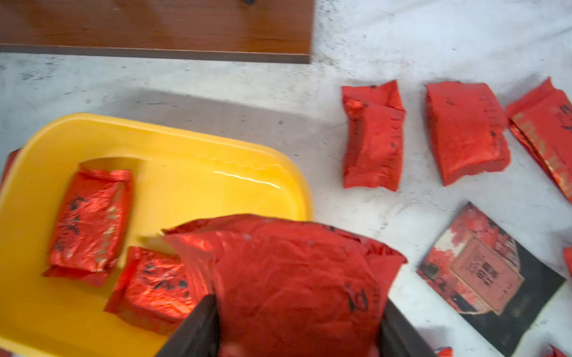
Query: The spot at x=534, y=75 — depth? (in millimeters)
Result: roughly 250 mm
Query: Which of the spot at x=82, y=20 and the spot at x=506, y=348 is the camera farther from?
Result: the spot at x=82, y=20
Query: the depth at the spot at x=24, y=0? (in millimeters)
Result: roughly 307 mm
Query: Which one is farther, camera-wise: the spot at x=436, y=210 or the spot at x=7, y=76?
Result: the spot at x=7, y=76
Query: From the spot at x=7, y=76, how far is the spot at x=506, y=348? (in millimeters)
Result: roughly 579 mm
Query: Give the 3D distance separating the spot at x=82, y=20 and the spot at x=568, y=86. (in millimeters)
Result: roughly 534 mm
